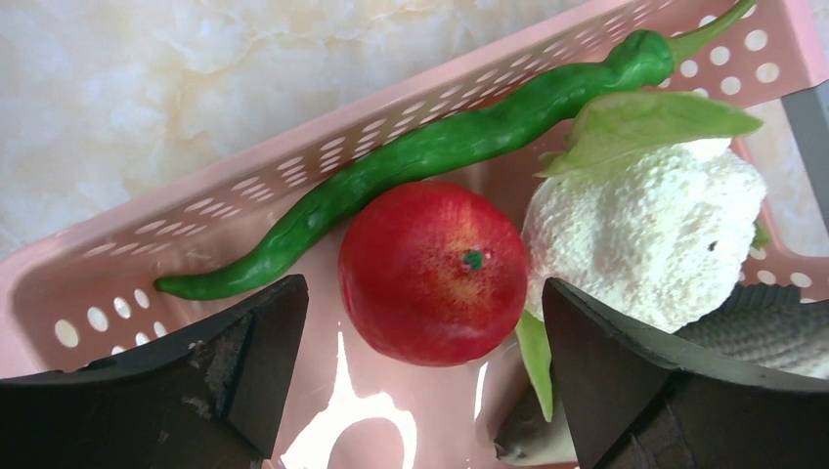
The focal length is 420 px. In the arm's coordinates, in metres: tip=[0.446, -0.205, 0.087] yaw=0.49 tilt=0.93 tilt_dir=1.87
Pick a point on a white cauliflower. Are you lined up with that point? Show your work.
White cauliflower: at (640, 227)
Spot straight below the gripper: (421, 289)
Offset right in the image ≈ 0.075 m
Offset up in the image ≈ 0.022 m
Image right, in the arm's axes = (cos(yaw), sin(yaw)) = (cos(0.49), sin(0.49)) = (0.882, 0.471)
Image up, in the arm's axes = (-sin(yaw), cos(yaw)) = (-0.471, 0.882)
Move = offset right · image right + offset up · image up = 0.075 · (0.882, 0.471) + 0.022 · (-0.471, 0.882) = (0.056, 0.055) m
New position = tip + move = (0.446, -0.205) + (0.056, 0.055) = (0.502, -0.150) m
Length of the move = √(0.056² + 0.055²) = 0.078 m
Lined up (within 0.02 m)? 0.078 ≥ 0.02, so no
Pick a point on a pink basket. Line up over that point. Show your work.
Pink basket: at (84, 310)
Spot straight below the gripper: (421, 289)
Offset right in the image ≈ -0.106 m
Offset up in the image ≈ -0.006 m
Image right, in the arm's axes = (cos(yaw), sin(yaw)) = (cos(0.49), sin(0.49)) = (0.882, 0.471)
Image up, in the arm's axes = (-sin(yaw), cos(yaw)) = (-0.471, 0.882)
Move = offset right · image right + offset up · image up = -0.106 · (0.882, 0.471) + (-0.006) · (-0.471, 0.882) = (-0.091, -0.055) m
New position = tip + move = (0.446, -0.205) + (-0.091, -0.055) = (0.355, -0.260) m
Length of the move = √((-0.091)² + (-0.055)²) = 0.106 m
Already lined up (within 0.02 m)? 0.106 ≥ 0.02, so no
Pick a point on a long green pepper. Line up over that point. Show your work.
Long green pepper: at (476, 136)
Spot straight below the gripper: (421, 289)
Offset right in the image ≈ 0.028 m
Offset up in the image ≈ 0.061 m
Image right, in the arm's axes = (cos(yaw), sin(yaw)) = (cos(0.49), sin(0.49)) = (0.882, 0.471)
Image up, in the arm's axes = (-sin(yaw), cos(yaw)) = (-0.471, 0.882)
Move = offset right · image right + offset up · image up = 0.028 · (0.882, 0.471) + 0.061 · (-0.471, 0.882) = (-0.004, 0.067) m
New position = tip + move = (0.446, -0.205) + (-0.004, 0.067) = (0.442, -0.138) m
Length of the move = √((-0.004)² + 0.067²) = 0.067 m
Already lined up (within 0.02 m)? 0.067 ≥ 0.02, so no
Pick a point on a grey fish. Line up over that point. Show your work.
Grey fish: at (763, 329)
Spot straight below the gripper: (421, 289)
Offset right in the image ≈ 0.158 m
Offset up in the image ≈ -0.021 m
Image right, in the arm's axes = (cos(yaw), sin(yaw)) = (cos(0.49), sin(0.49)) = (0.882, 0.471)
Image up, in the arm's axes = (-sin(yaw), cos(yaw)) = (-0.471, 0.882)
Move = offset right · image right + offset up · image up = 0.158 · (0.882, 0.471) + (-0.021) · (-0.471, 0.882) = (0.149, 0.056) m
New position = tip + move = (0.446, -0.205) + (0.149, 0.056) = (0.595, -0.149) m
Length of the move = √(0.149² + 0.056²) = 0.159 m
Already lined up (within 0.02 m)? 0.159 ≥ 0.02, so no
